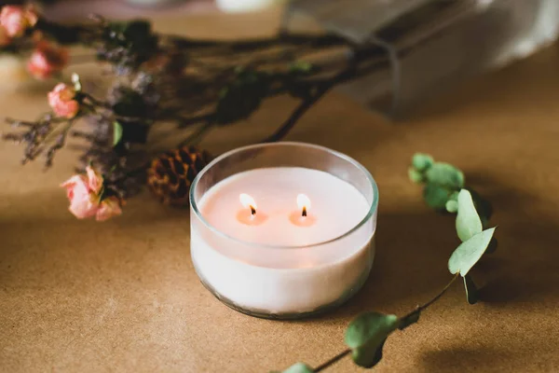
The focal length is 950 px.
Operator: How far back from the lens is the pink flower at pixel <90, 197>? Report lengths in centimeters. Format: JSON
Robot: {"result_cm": 54.6}
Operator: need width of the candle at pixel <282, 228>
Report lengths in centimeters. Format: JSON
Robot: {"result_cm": 10.3}
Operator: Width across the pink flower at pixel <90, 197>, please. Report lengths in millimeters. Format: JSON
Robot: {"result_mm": 33}
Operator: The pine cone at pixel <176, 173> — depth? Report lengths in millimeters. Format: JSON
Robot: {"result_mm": 590}
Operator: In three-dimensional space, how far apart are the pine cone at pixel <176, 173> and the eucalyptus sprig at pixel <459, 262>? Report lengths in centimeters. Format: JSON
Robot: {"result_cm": 18.4}
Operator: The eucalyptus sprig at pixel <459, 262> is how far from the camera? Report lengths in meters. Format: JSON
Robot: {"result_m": 0.520}
